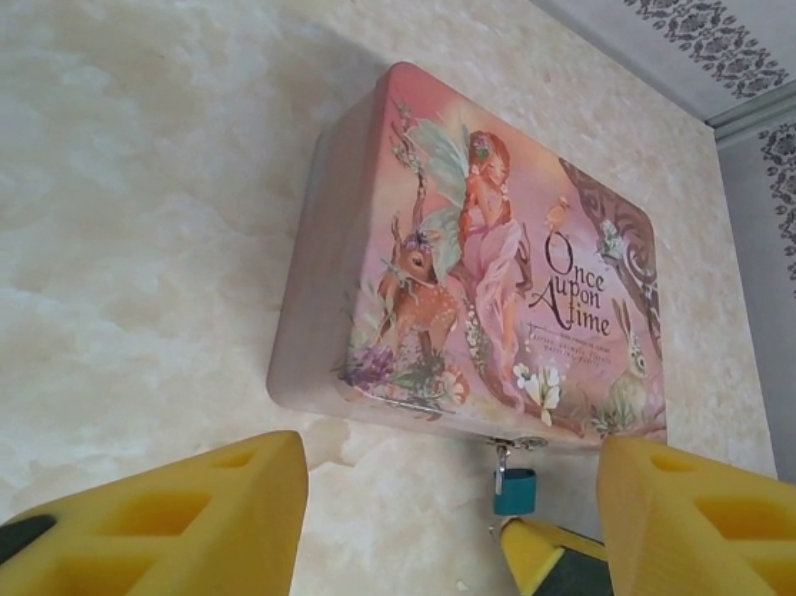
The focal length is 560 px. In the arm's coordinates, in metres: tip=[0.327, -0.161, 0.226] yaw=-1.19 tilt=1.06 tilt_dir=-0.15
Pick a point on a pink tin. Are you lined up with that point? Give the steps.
Pink tin: pixel (472, 289)
Going straight down, the gripper lands at: (122, 476)
Offset right in the image: about 0.123 m
Offset up in the image: about 0.092 m
Image right, in the arm's axes = (cos(yaw), sin(yaw)) = (cos(-1.19), sin(-1.19)) = (0.372, -0.928)
Image up, in the arm's axes = (-sin(yaw), cos(yaw)) = (0.928, 0.372)
Move = offset right * image right + offset up * image up = 0.123 * (0.372, -0.928) + 0.092 * (0.928, 0.372) = (0.131, -0.080) m
Target = tip + move = (0.327, -0.161) + (0.131, -0.080) = (0.458, -0.241) m
Length of the move = sqrt(0.131^2 + (-0.080)^2) = 0.153 m
Lined up (within 0.02 m)? 0.153 >= 0.02, so no
